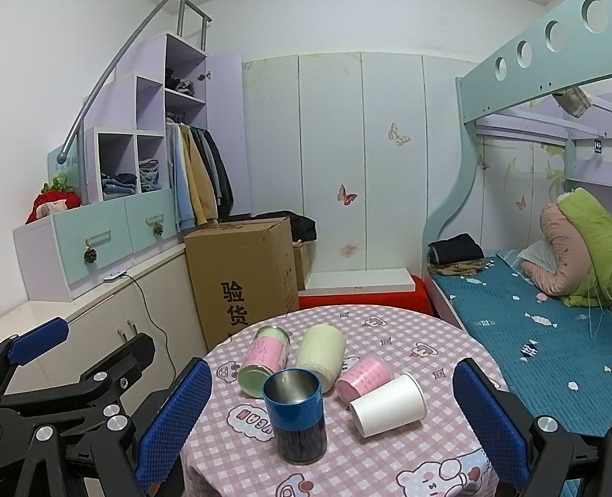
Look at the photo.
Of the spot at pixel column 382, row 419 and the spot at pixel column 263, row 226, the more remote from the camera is the spot at pixel column 263, row 226.
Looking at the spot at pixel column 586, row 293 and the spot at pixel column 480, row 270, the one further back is the spot at pixel column 480, row 270.
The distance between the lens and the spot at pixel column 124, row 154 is 1.14 m.
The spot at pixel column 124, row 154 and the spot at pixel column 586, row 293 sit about 2.27 m from each other.
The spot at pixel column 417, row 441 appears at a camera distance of 0.31 m.
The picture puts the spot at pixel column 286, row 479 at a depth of 0.28 m.
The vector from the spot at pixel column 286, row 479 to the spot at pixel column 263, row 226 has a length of 1.10 m.
